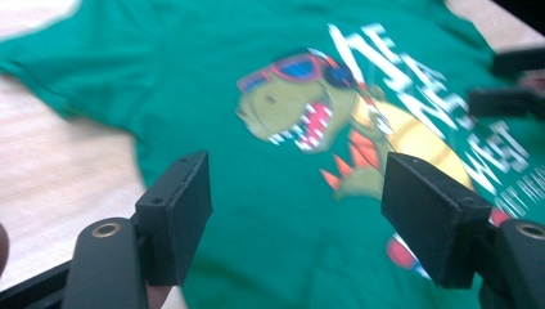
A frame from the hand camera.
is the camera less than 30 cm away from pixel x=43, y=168 Yes
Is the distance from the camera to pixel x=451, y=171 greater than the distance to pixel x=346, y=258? Yes
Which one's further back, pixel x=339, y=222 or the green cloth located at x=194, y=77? The green cloth located at x=194, y=77
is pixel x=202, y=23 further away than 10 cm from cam Yes
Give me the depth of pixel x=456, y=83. 25.5 cm
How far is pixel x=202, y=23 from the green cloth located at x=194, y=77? 6.2 cm
